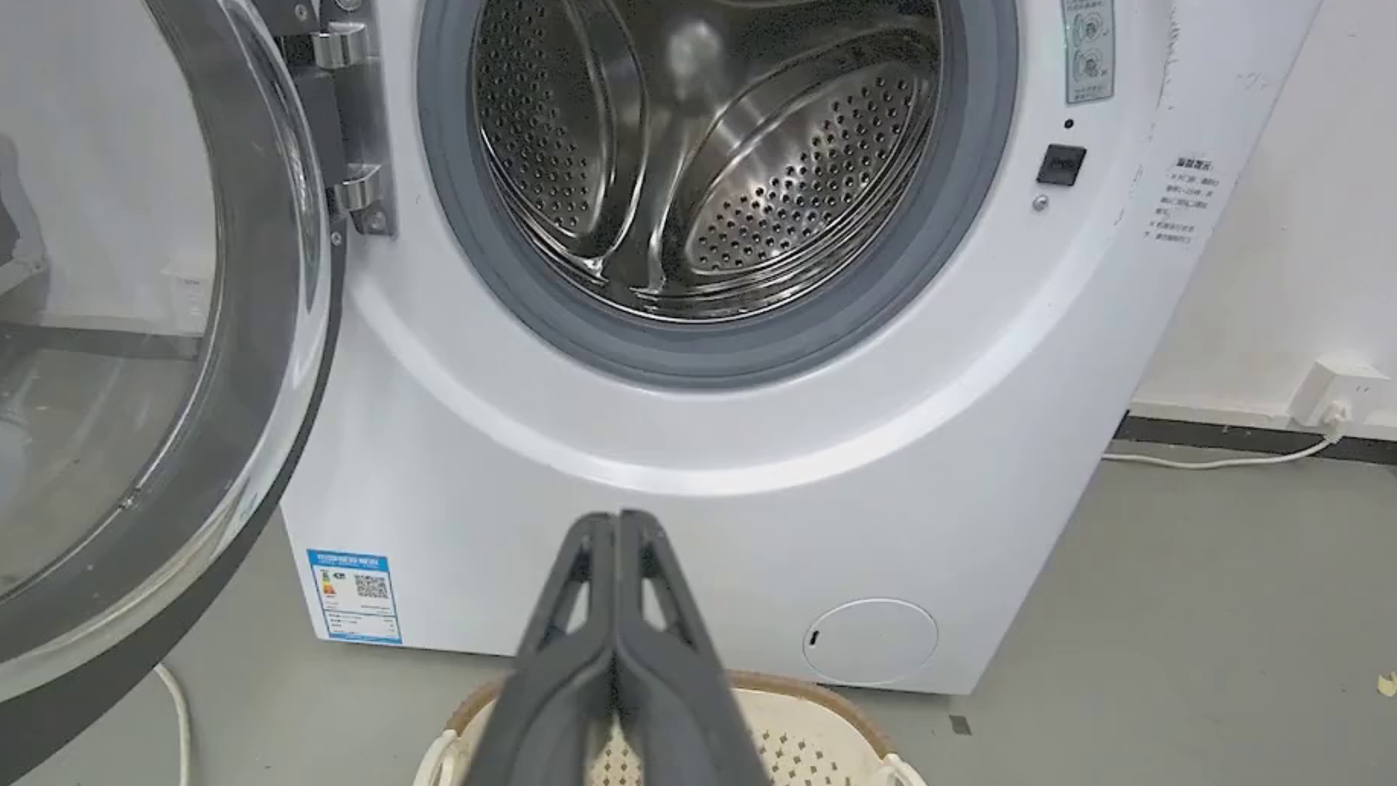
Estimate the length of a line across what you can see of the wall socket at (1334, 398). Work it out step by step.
Actual span ≈ 10.5 cm
Opposite edges: (1318, 426), (1358, 359)
Span in pixels = √((1358 - 1318)² + (426 - 359)²) = 78 px
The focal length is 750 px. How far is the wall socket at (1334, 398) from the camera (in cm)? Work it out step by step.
Depth = focal length · actual span / span in pixels = 750 · 10.5 / 78 = 101.0 cm
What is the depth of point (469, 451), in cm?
54.4
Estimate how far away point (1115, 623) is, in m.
0.812
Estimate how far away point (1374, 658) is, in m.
0.785
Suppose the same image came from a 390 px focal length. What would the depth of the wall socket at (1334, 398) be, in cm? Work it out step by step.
Depth = focal length · actual span / span in pixels = 390 · 10.5 / 78 = 52.5 cm
